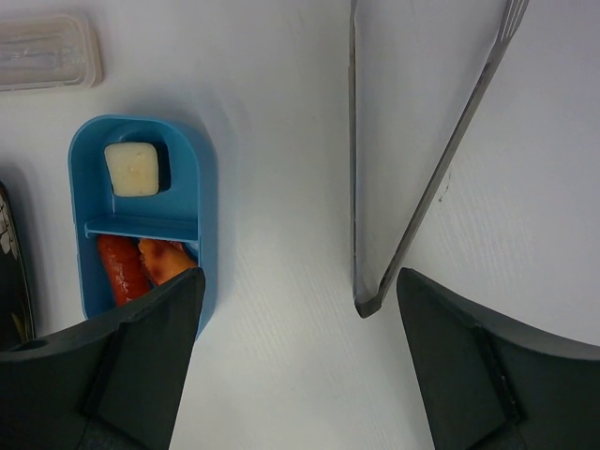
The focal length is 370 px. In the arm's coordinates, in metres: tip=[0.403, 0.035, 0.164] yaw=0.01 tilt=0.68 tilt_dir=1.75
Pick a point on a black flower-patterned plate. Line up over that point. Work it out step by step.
Black flower-patterned plate: at (17, 330)
Where the gripper would land: (326, 214)
Gap right in the picture ≈ -0.294 m
Gap up in the picture ≈ -0.115 m
Picture right, in the arm's axes = (cos(yaw), sin(yaw)) = (cos(0.01), sin(0.01)) = (1.000, 0.010)
Picture up, in the arm's axes = (-sin(yaw), cos(yaw)) = (-0.010, 1.000)
Move = gap right × picture right + gap up × picture up = -0.294 × (1.000, 0.010) + (-0.115) × (-0.010, 1.000) = (-0.293, -0.118) m
Goal = tip + move = (0.403, 0.035) + (-0.293, -0.118) = (0.110, -0.083) m
Length of the move = √((-0.293)² + (-0.118)²) = 0.316 m
Lined up already (within 0.02 m)? 0.316 ≥ 0.02, so no
